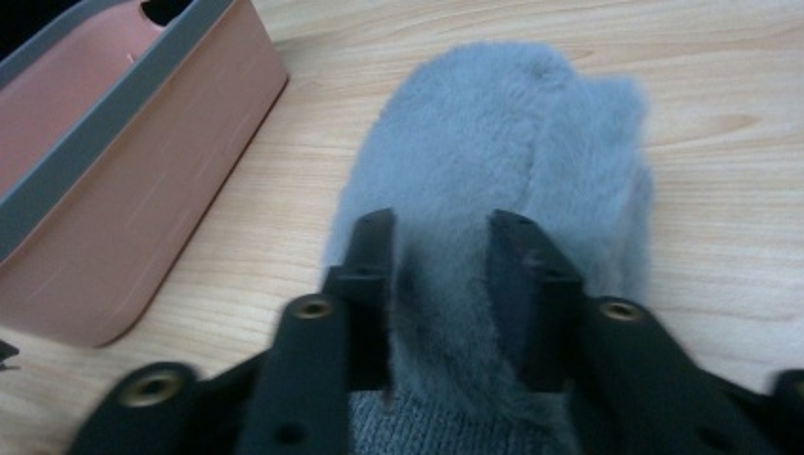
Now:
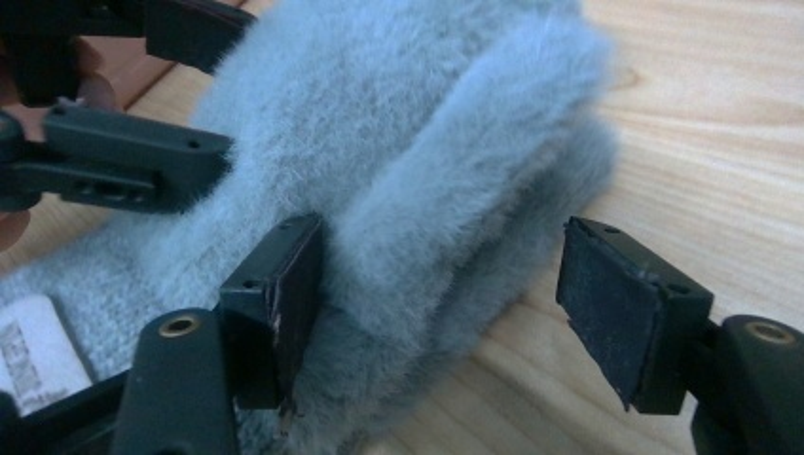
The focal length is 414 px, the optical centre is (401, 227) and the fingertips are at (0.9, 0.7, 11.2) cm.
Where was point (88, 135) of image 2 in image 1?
[367, 282]
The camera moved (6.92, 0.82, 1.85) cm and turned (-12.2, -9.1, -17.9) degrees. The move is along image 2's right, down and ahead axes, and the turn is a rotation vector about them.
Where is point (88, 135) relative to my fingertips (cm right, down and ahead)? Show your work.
In image 1: (367, 282)
Lens distortion: small
Corrected for the turn = (367, 282) rotated by (12.2, 9.1, 17.9) degrees = (431, 192)
Parallax in x = 431 - 88 = 343 px
Pixels from centre = 431 - 401 = 30 px
Depth = (focal length * move right - pixels from centre * move ahead) / parallax = (414 * 6.92 - 30 * 1.85) / 343 = (2864.88 - 55.5) / 343 = 2809.38 / 343 = 8.2 cm
Right of the camera = (x - centre x) * depth / focal length = (88 - 401) * 8.2 / 414 = -6.2 cm
Down from the camera = (y - centre y) * depth / focal length = (135 - 227) * 8.2 / 414 = -1.8 cm
From the fingertips = (right, down, depth) - fingertips = (-6.2, -1.8, 8.2) - (0.9, 0.7, 11.2) = (-7.1, -2.5, -3.0) cm
Would the fingertips close on that exact spot? no
